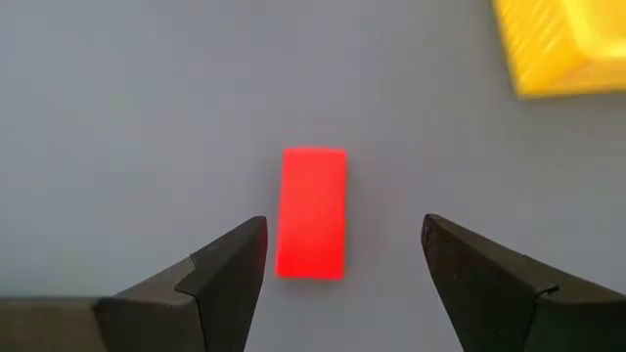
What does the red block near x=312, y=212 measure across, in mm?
I'd put it at 32 mm.
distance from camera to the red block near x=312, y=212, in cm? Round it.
Roughly 15 cm from the viewpoint.
